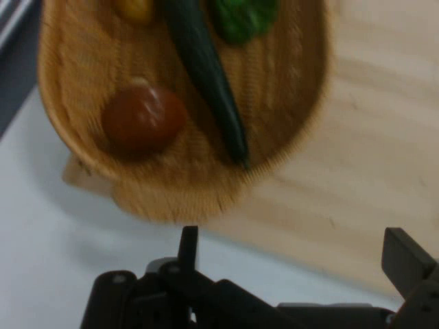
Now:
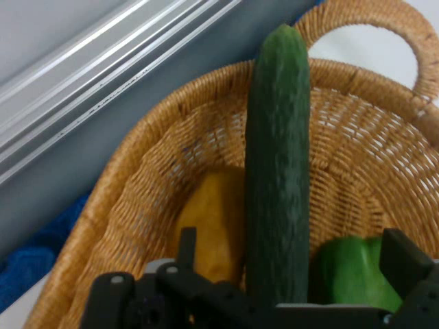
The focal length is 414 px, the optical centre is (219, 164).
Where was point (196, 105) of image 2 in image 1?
out of view
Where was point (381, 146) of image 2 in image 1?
out of view
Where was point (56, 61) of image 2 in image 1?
out of view
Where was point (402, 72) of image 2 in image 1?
out of view
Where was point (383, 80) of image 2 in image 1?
out of view
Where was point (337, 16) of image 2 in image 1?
out of view
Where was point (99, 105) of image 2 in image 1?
out of view
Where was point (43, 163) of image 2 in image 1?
[21, 36]
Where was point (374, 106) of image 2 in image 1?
out of view
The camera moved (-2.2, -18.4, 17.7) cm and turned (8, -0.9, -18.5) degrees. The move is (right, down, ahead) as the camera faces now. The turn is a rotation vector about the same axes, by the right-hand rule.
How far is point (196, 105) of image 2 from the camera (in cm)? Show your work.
Match in image 1: out of view, so can't triangulate
Estimated depth: about 29.1 cm
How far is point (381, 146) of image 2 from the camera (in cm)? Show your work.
Match in image 1: out of view, so can't triangulate
Estimated depth: about 31.8 cm
